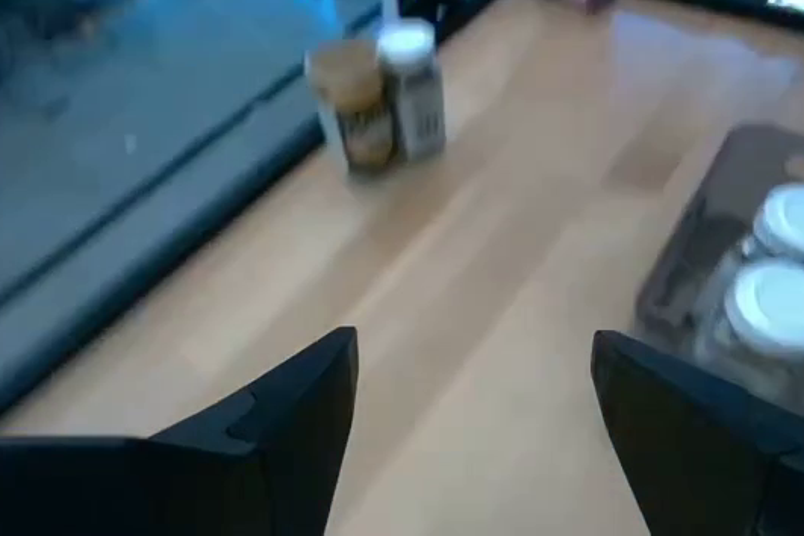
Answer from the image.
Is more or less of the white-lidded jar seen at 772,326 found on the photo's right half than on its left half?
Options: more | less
more
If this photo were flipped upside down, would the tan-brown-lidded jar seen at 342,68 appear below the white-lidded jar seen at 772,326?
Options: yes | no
yes
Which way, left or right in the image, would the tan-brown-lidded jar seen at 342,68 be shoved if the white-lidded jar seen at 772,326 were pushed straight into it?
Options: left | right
left
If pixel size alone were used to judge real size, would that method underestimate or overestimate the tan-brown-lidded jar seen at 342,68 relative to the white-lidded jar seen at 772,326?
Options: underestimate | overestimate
underestimate
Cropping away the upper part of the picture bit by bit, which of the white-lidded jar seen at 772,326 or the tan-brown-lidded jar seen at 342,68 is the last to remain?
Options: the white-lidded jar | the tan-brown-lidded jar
the white-lidded jar
